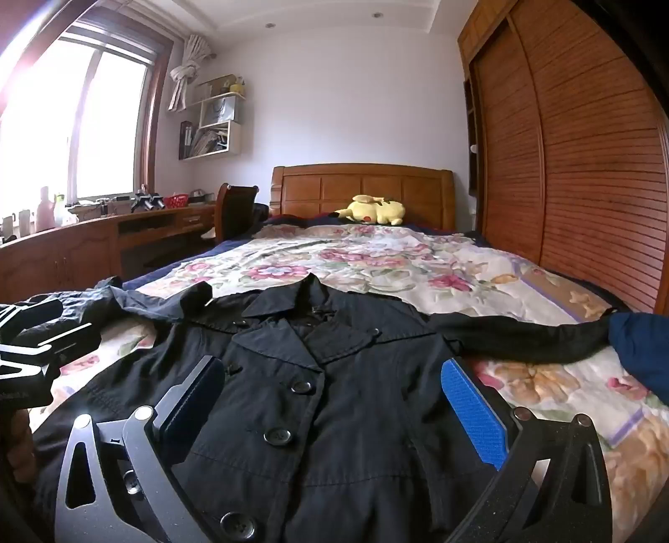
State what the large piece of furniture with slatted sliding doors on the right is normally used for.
It is normally used for storing clothes and other belongings.

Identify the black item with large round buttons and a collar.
It is a black button-up coat or jacket.

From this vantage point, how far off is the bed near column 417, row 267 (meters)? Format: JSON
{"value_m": 0.81}

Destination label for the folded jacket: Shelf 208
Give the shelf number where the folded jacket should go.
Shelf 208

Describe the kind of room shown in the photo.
It is a bedroom with wooden furniture and a bright window.

